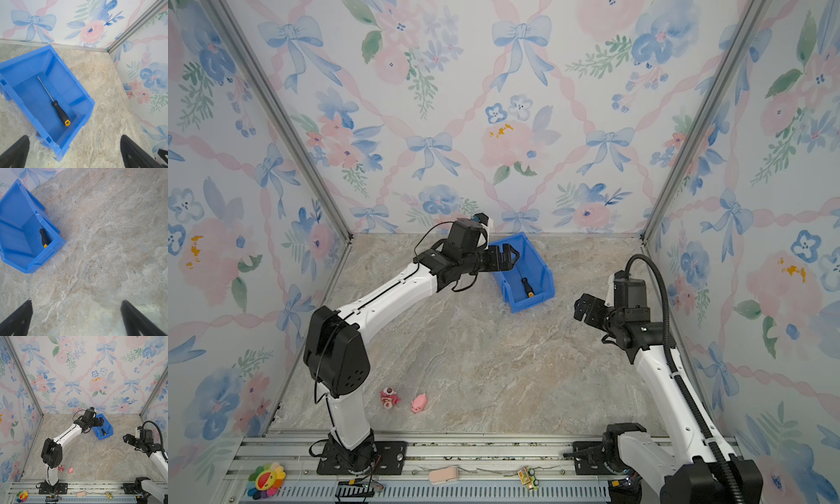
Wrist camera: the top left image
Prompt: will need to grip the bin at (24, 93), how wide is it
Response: 6 in

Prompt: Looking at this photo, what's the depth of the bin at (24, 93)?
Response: 11 in

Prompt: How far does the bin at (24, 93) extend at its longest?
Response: 9 in

